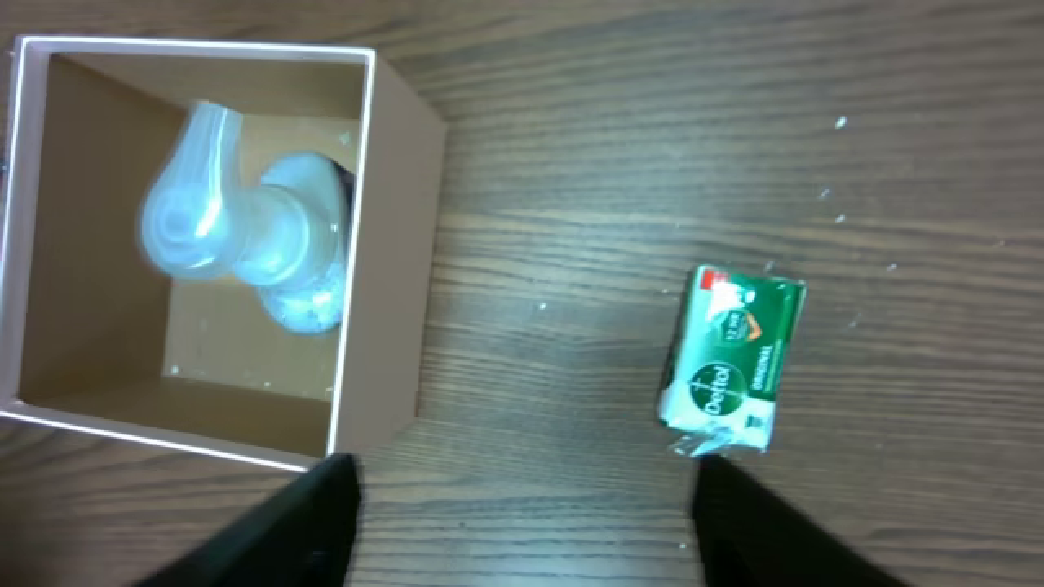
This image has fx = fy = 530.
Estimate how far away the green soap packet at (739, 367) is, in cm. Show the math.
Real span ≈ 5.2 cm
Endpoints: (673, 351), (779, 377)
Span in the image = √((779 - 673)² + (377 - 351)²) = 109 px
Distance = focal length · real span / span in the image = 530 · 5.2 / 109 = 25.3 cm
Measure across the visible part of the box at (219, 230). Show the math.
Real span ≈ 18.9 cm
Endpoints: (207, 452), (231, 43)
Span in the image = √((231 - 207)² + (452 - 43)²) = 410 px
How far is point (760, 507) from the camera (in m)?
0.07
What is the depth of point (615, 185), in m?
0.31
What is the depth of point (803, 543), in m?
0.06
